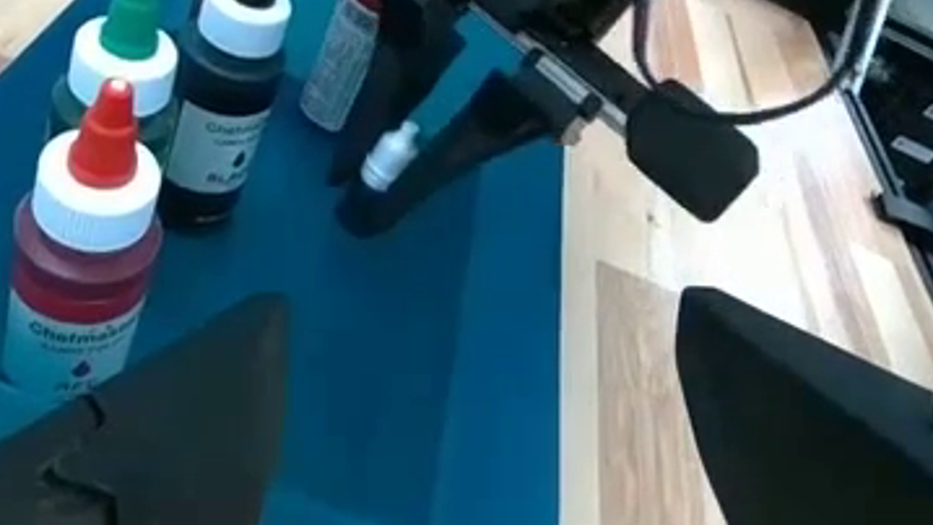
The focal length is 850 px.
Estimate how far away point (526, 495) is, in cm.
23.0
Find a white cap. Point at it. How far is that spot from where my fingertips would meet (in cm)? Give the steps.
Where the fingertips would meet: at (491, 331), depth ≈ 11.0 cm
White cap: at (388, 159), depth ≈ 29.1 cm
Ahead = object depth - fingertip depth = 29.1 - 11.0 = 18.1 cm
Right of the fingertips ≈ -1.9 cm
Down from the fingertips ≈ -2.7 cm
Straight-line distance = √(ahead² + right² + down²) = √(18.1² + (-1.9)² + (-2.7)²) = 18.4 cm
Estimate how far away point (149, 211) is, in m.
0.20
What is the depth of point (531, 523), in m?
0.22
